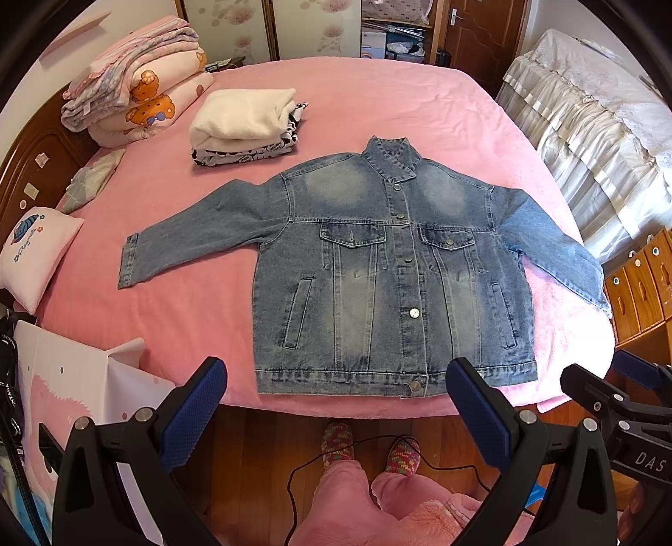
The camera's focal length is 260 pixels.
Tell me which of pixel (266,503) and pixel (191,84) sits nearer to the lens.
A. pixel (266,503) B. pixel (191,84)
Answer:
A
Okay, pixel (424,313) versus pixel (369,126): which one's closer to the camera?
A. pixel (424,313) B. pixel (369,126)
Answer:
A
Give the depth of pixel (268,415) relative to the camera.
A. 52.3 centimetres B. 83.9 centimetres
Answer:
B
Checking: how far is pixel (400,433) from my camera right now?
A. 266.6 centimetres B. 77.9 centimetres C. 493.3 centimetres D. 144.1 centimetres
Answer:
B
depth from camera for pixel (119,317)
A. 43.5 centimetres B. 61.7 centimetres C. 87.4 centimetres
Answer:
A
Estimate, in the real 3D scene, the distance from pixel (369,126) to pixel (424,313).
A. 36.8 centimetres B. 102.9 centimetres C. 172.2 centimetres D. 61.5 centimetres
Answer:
D
